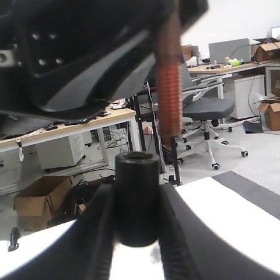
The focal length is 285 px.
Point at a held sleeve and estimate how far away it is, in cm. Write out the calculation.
Position in the image: (137, 175)
Edge pixels: (136, 151), (136, 246)
Apparent span = 246 - 151 = 95 px
Physical span ≈ 3.6 cm
Depth = focal length * physical span / apparent span = 285 * 3.6 / 95 = 10.8 cm
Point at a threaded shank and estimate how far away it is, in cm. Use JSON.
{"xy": [169, 99], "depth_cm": 10.0}
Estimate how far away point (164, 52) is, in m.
0.10
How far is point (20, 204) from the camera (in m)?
2.02
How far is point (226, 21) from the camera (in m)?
4.22
